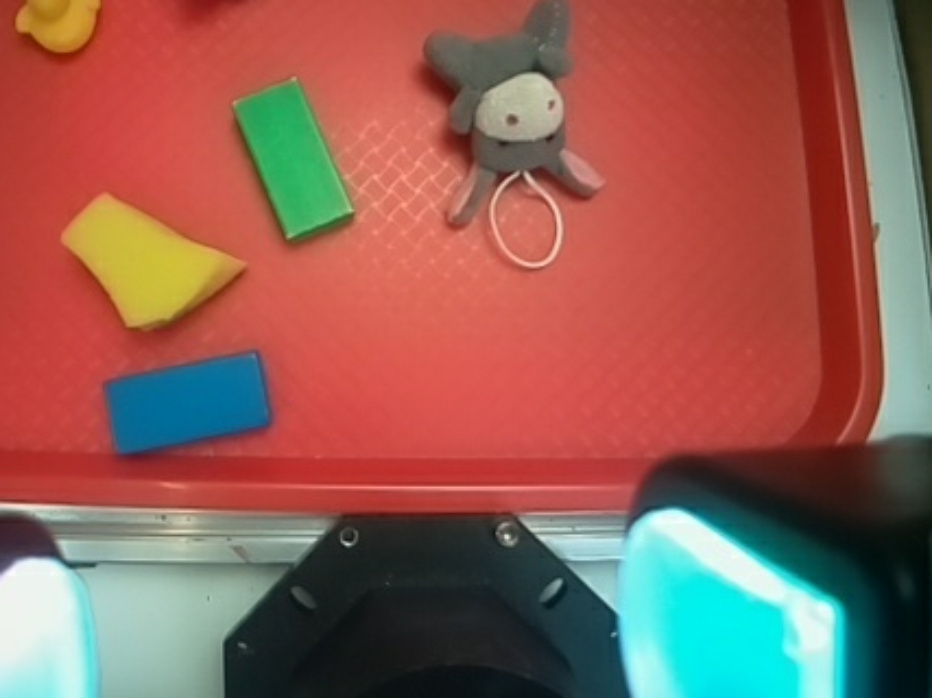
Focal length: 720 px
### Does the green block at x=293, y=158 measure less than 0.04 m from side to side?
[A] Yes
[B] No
A

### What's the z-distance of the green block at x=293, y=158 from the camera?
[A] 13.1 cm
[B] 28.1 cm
B

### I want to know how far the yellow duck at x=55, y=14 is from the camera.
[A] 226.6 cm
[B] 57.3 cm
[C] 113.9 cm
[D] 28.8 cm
D

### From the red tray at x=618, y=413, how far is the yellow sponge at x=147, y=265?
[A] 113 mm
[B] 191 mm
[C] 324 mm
B

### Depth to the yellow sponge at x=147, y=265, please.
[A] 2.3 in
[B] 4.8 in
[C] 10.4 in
C

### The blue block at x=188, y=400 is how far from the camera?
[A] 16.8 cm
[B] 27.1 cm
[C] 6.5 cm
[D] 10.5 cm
B

